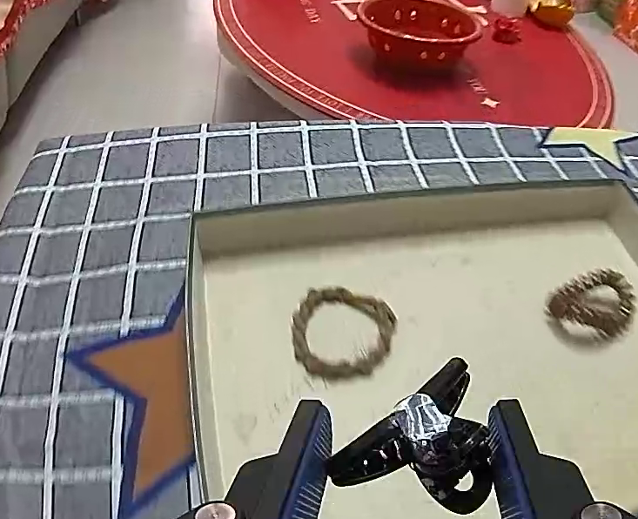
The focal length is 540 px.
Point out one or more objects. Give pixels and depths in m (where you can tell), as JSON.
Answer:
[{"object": "red round table", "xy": [346, 77], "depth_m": 0.717}, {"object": "braided brown ring", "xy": [344, 333]}, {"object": "brown coil hair tie", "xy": [592, 302]}, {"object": "cream tray", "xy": [265, 226], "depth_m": 0.312}]

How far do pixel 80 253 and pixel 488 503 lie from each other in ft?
0.921

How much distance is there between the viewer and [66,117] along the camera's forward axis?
1437mm

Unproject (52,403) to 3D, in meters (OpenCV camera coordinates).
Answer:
(-0.145, 0.074, 0.255)

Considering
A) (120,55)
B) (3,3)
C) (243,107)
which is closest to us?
(3,3)

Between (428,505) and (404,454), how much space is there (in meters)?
0.134

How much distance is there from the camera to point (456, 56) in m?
0.695

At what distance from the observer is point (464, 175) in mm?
385

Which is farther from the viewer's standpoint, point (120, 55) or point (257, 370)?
point (120, 55)

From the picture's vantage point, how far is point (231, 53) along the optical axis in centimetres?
79.4

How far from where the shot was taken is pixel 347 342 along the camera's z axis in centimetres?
27.9

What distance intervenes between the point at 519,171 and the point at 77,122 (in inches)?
54.31

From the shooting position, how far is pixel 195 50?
1.704 meters

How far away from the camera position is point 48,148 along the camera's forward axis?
397 millimetres

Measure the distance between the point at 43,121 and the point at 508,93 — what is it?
4.351 feet

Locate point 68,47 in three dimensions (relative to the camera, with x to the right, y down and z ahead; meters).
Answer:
(-0.968, -0.784, 1.757)

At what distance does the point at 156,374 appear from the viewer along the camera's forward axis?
26.9 centimetres

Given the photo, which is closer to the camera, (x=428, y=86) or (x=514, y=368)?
(x=514, y=368)
